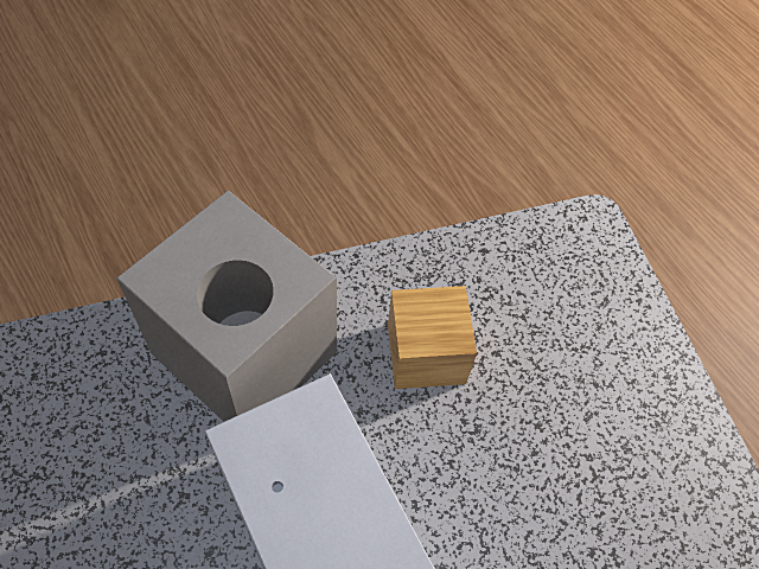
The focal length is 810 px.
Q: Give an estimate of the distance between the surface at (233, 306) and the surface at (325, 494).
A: Approximately 0.11 m.
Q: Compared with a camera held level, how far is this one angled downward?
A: Approximately 60 degrees.
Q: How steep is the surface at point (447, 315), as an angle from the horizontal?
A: Approximately 0 degrees.
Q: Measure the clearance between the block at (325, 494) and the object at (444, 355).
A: Approximately 0.04 m.
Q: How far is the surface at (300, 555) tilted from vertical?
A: Approximately 90 degrees.
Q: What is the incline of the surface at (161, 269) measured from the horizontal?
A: Approximately 0 degrees.
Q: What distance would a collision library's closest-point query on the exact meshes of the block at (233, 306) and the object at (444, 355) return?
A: Approximately 0.03 m.
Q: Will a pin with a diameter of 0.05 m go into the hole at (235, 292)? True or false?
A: False.
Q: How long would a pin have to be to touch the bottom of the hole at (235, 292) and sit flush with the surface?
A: Approximately 0.05 m.
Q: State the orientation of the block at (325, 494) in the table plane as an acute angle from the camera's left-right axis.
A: Approximately 62 degrees.
